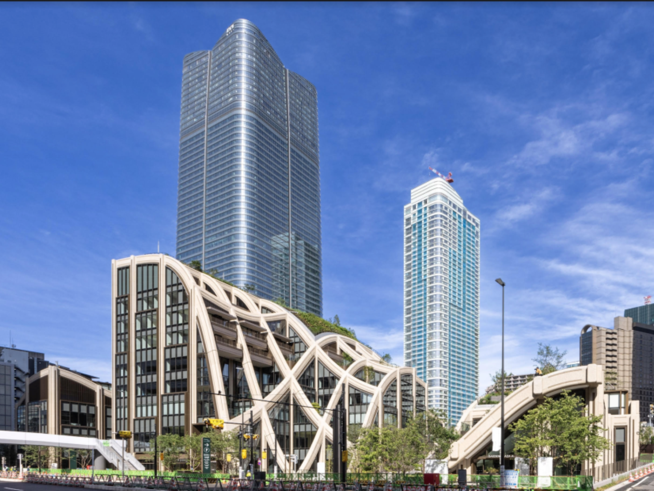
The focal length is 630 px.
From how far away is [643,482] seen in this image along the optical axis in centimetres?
4961

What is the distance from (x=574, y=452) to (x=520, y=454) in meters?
5.05

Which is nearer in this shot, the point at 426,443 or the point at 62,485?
the point at 62,485

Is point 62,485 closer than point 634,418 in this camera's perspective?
Yes

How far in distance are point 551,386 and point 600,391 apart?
464 centimetres

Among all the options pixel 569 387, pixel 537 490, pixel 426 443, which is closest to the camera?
pixel 537 490

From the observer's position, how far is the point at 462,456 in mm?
61228

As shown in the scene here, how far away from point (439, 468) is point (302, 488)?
855 inches

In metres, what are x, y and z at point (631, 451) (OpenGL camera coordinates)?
(36.95, -24.93, -76.03)

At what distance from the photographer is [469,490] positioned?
37185 millimetres

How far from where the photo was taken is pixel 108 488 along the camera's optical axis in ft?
169

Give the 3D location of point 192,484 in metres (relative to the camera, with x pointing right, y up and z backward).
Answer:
(-10.10, -17.92, -47.33)

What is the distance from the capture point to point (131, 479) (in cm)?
5670

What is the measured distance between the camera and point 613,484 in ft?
157

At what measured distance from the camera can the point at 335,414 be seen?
163ft

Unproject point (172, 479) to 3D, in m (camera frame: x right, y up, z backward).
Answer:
(-12.19, -18.43, -49.71)

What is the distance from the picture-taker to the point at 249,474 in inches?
2506

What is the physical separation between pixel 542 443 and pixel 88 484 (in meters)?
40.1

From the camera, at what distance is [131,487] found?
49695mm

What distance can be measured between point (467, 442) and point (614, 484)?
14967 mm

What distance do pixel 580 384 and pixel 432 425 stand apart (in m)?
26.1

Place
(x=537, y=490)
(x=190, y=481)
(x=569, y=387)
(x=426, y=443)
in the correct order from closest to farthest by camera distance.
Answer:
(x=537, y=490)
(x=190, y=481)
(x=569, y=387)
(x=426, y=443)

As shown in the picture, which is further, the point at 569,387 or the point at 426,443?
the point at 426,443
